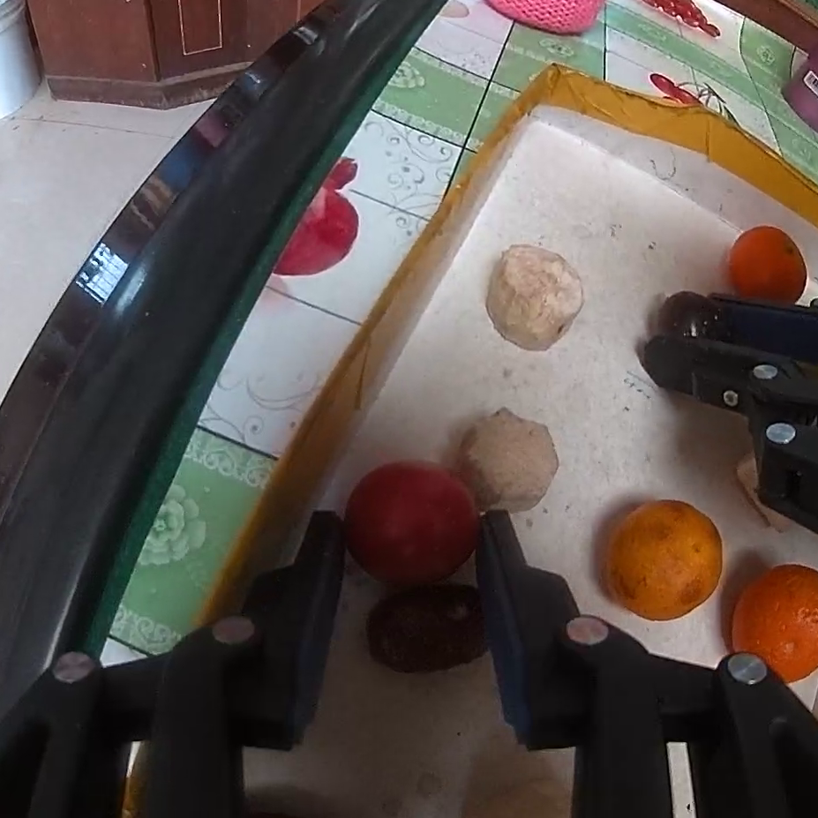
- The beige chunk at (535,291): how wide?
- 2.7 cm, roughly.
- I'd like to know the width of the round red fruit at (412,518).
- 2.8 cm, roughly.
- What's the depth of the brown fruit at (416,629) in this frame?
- Maybe 10.8 cm.
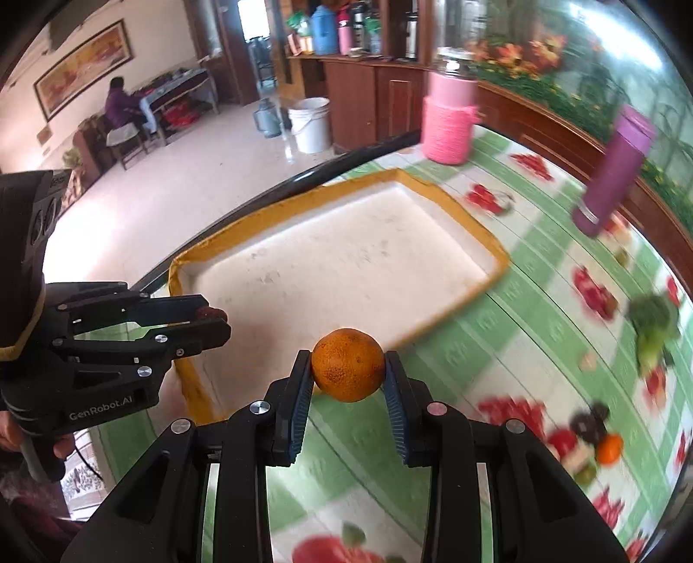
- The brown fruit at (347,362): how wide?
- 3.0 cm, roughly.
- What's the depth of the brown fruit at (347,362) in this frame?
- Maybe 9.9 cm.
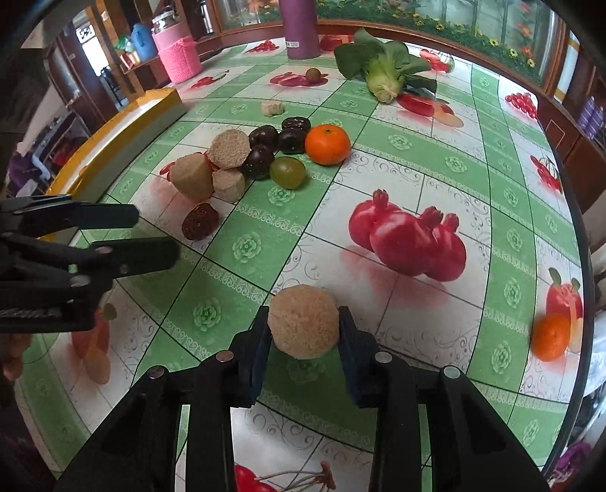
- The green fruit at (289,173): how wide?
- 2.6 cm, roughly.
- What's the depth of the green fruit at (289,173) in this frame?
- Maybe 15.6 cm.
